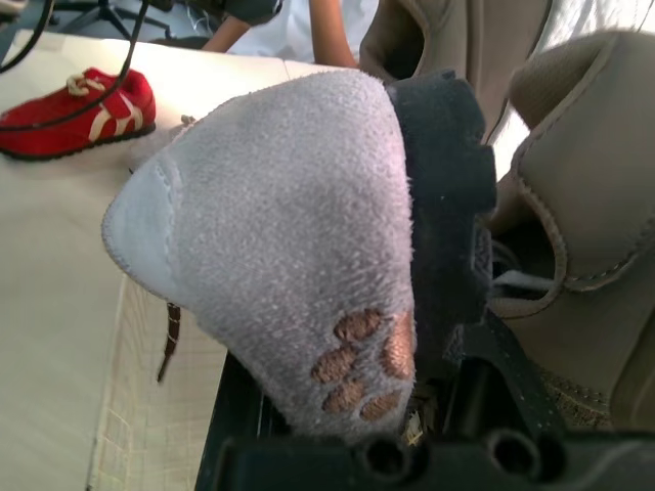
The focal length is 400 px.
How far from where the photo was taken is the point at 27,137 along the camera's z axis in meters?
0.386

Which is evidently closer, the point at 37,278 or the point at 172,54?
the point at 37,278

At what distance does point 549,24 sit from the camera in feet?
0.489

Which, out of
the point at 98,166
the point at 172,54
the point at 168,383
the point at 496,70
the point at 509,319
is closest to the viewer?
the point at 509,319

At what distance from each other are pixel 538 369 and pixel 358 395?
4.1 centimetres

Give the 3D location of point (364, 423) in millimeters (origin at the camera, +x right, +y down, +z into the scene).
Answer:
(6, 28, 61)

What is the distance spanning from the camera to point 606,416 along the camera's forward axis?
66 mm

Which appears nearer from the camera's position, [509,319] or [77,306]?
[509,319]

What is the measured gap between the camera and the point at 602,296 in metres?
0.067

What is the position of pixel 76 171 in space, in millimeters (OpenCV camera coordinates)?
(-262, -74, 409)

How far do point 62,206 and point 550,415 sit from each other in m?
0.432

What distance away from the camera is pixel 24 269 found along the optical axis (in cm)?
32.5

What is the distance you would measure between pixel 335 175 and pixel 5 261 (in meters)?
0.386

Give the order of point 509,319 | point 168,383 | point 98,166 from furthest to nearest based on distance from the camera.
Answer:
point 98,166 > point 168,383 > point 509,319

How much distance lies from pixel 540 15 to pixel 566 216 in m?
0.116

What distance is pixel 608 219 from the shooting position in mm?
67

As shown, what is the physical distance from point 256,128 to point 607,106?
0.059 metres

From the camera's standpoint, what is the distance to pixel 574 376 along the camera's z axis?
0.227ft

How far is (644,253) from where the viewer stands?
64mm

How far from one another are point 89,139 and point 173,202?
0.446 m

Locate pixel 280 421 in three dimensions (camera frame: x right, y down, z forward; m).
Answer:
(-0.007, 0.028, 0.060)

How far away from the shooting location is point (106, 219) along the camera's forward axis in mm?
66

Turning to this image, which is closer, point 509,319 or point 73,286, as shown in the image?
point 509,319
